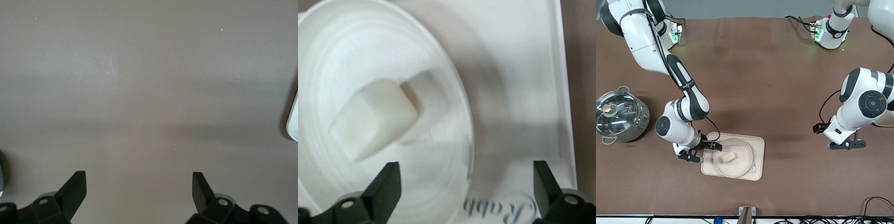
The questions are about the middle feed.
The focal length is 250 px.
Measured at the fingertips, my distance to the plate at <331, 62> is 158 mm.
